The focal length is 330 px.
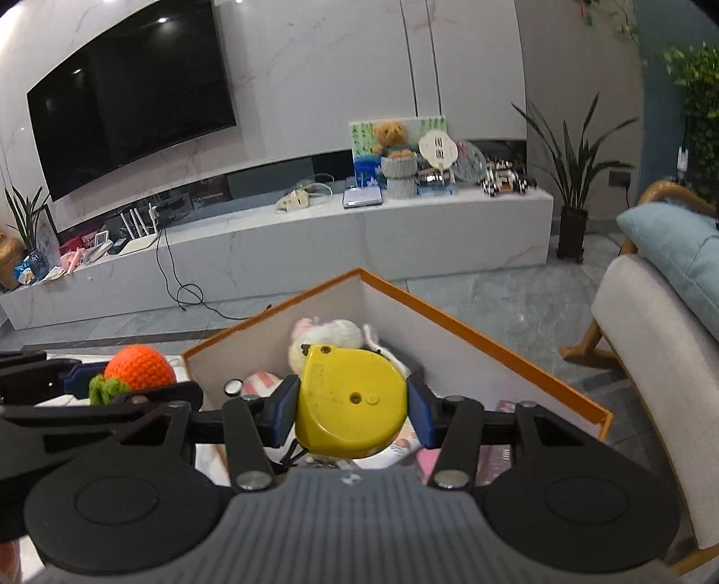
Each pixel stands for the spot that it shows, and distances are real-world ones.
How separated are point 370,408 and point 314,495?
7.7cm

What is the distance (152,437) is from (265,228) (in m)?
1.21

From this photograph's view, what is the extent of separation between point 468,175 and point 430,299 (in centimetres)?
53.4

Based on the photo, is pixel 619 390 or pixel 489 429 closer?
pixel 489 429

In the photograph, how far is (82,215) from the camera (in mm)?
1391

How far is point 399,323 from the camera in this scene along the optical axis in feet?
1.16

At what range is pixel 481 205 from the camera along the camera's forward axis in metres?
1.14

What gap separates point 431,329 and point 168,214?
1.50 meters

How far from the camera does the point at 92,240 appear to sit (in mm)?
1448

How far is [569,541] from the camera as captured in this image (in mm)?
34

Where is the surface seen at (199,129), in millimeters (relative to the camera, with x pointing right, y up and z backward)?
(-614, 689, -1118)

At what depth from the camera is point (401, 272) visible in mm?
1303

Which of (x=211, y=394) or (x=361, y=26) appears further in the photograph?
(x=361, y=26)

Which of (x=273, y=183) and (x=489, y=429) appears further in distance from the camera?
(x=273, y=183)

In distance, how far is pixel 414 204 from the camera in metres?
1.16

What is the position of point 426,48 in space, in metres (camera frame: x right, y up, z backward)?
(0.289, 0.996, -1.022)

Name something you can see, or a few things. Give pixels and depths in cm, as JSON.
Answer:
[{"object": "plush toy", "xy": [333, 333], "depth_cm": 30.1}, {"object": "fruit", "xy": [139, 366], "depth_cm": 13.5}, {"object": "yellow tape measure", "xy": [351, 400], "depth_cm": 13.2}, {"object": "wall TV", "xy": [130, 90], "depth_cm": 97.8}]

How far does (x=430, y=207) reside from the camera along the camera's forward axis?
116.0 cm
